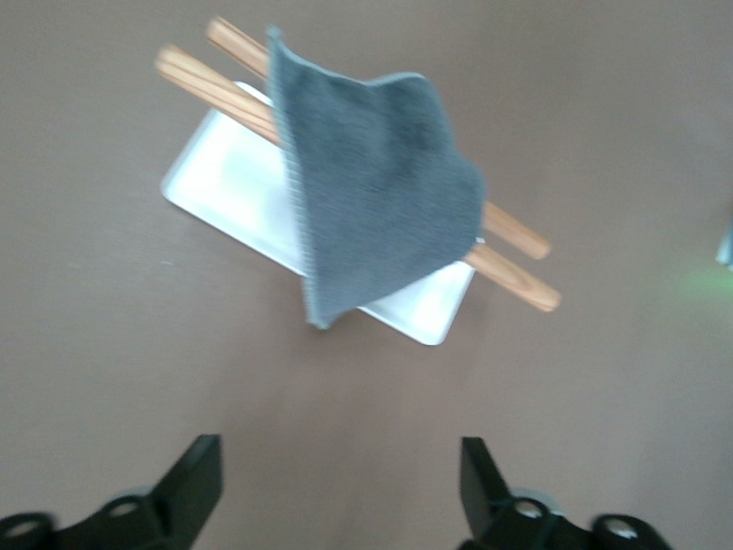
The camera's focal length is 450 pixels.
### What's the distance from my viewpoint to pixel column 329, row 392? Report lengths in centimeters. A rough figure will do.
34

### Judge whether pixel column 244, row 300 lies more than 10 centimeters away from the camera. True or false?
True.

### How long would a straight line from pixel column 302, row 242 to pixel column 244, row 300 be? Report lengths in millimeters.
131

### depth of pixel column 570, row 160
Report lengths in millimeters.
431

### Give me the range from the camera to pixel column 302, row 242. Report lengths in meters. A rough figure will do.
0.21

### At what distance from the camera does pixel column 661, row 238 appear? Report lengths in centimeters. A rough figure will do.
46

